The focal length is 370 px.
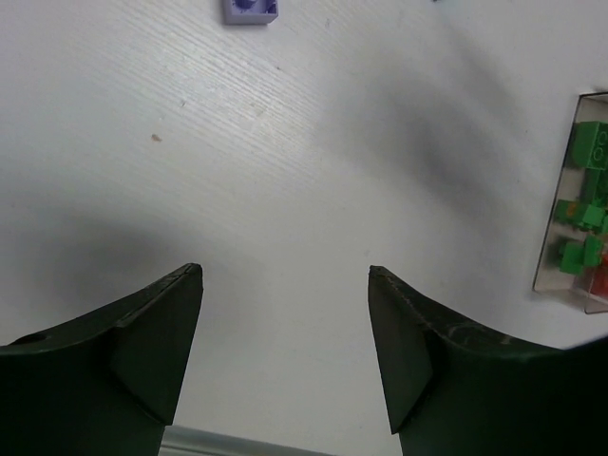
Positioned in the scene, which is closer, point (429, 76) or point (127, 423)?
point (127, 423)

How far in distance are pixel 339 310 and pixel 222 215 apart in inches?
5.56

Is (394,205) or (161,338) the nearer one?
(161,338)

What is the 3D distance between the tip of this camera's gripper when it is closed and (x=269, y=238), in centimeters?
15.5

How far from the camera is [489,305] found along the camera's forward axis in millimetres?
417

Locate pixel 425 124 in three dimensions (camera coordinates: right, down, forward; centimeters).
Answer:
(11.4, -9.5, 33.1)

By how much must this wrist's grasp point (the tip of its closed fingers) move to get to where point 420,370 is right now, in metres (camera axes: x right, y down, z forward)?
(0.034, 0.015, -0.064)

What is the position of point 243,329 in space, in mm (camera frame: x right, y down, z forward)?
(-45, 82, 313)

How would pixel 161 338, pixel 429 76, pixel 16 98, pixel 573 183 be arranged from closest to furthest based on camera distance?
pixel 161 338
pixel 16 98
pixel 429 76
pixel 573 183

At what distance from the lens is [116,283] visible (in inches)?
10.57

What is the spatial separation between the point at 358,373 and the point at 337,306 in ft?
0.270

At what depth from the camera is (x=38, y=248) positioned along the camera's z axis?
0.245 metres

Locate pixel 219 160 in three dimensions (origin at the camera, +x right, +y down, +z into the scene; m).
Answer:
(-0.057, -0.053, 0.274)

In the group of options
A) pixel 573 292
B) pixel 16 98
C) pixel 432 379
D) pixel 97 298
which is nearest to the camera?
pixel 432 379

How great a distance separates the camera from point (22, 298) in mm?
249

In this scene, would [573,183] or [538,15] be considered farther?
[573,183]

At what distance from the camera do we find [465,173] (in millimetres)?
360

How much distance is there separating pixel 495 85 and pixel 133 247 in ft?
1.146

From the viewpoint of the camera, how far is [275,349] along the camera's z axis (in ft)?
1.081

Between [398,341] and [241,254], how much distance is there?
0.207 metres

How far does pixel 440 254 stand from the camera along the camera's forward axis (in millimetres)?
373

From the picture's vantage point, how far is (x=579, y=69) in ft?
1.255

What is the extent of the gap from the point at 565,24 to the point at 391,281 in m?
0.400

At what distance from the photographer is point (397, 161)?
0.329 m

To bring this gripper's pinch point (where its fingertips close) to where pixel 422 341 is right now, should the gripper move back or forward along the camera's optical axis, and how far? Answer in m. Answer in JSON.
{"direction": "back", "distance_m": 0.066}

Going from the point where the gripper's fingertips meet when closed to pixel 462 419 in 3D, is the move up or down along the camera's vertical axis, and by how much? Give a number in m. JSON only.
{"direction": "down", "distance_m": 0.016}

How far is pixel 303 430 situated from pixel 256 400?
0.067 m
